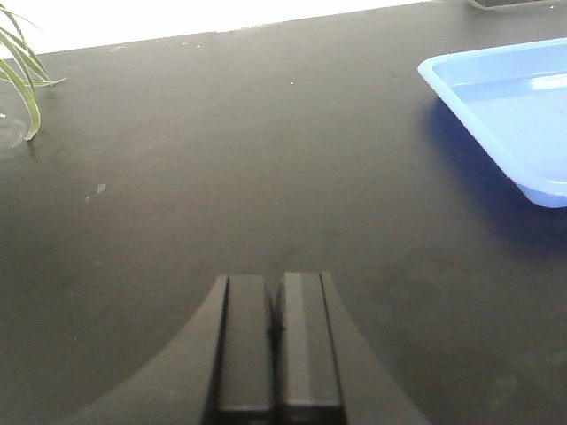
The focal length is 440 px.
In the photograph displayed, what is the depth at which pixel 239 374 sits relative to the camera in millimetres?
81

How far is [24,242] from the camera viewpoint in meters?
0.355

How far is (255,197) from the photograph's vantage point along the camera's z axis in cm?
36.1

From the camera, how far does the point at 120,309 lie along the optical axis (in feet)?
0.928

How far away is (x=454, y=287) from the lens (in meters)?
0.261

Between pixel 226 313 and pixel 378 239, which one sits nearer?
pixel 226 313

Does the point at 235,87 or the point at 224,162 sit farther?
the point at 235,87

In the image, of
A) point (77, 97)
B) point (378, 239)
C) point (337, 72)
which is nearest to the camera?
point (378, 239)

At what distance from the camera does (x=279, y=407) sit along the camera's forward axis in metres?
0.074

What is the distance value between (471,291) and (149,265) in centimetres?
21.2

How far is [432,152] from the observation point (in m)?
0.379

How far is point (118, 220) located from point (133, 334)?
12.4 cm

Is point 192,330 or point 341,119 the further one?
point 341,119

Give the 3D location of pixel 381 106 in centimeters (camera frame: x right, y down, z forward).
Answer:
(11.4, -9.3, 46.2)

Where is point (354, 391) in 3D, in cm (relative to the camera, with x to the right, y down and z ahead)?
(1.3, 3.2, 7.1)

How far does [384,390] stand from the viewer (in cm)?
7.1

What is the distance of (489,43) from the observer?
567 millimetres

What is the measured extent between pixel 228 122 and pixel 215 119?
0.019 metres

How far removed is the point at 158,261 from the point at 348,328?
0.246 meters

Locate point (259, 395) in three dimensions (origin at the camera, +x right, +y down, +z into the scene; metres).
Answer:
(-0.002, 0.035, 0.076)

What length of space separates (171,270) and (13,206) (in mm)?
195

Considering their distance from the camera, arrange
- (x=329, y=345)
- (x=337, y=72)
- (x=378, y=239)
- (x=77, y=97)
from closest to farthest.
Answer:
(x=329, y=345) < (x=378, y=239) < (x=337, y=72) < (x=77, y=97)

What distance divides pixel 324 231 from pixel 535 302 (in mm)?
135
